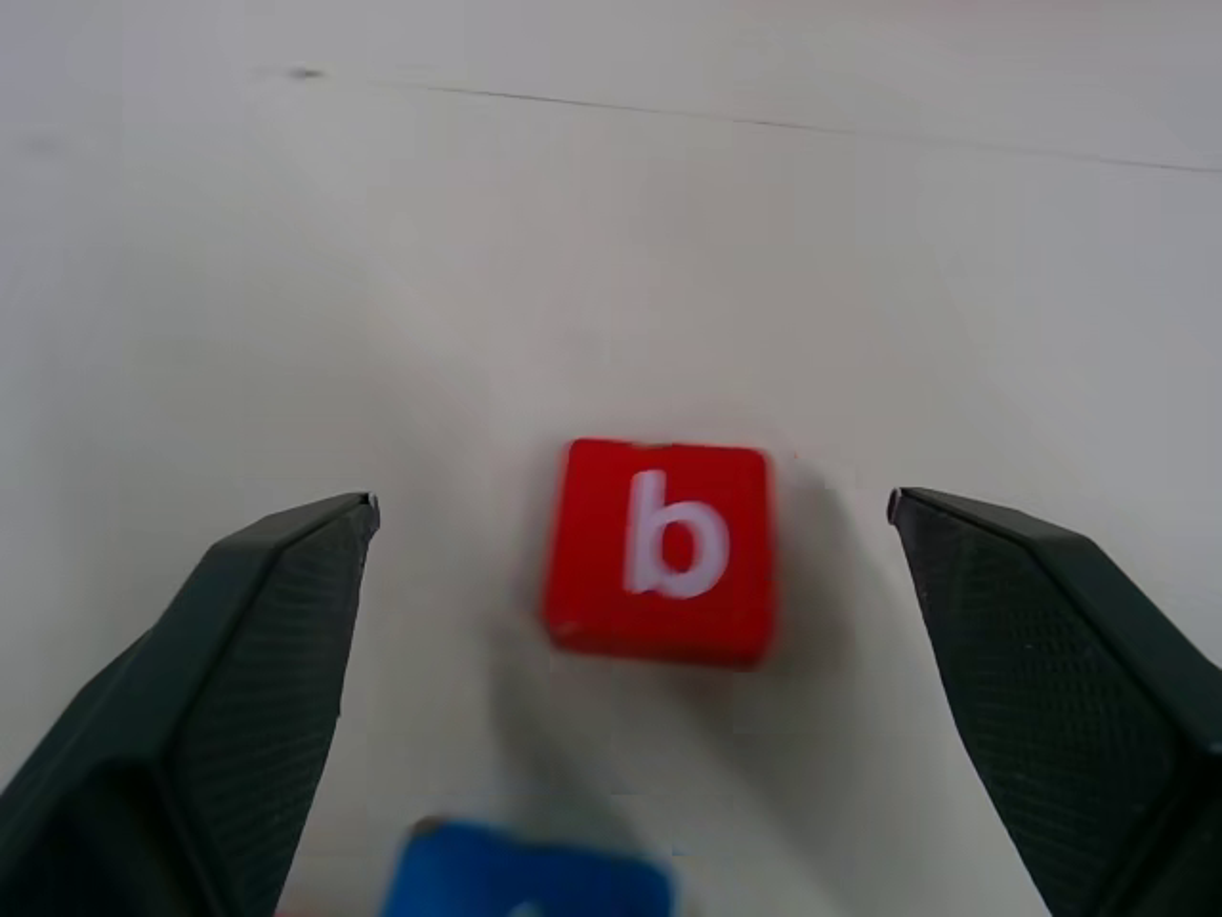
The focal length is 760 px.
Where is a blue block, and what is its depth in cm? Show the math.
Location: (527, 881)
Edge pixels: (394, 867), (663, 867)
Apparent size = 663 - 394 = 269 px
Actual size ≈ 3.3 cm
Depth = focal length * actual size / apparent size = 760 * 3.3 / 269 = 9.3 cm
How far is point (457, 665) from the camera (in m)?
0.110
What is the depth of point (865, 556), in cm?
11.5
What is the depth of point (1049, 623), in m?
0.068
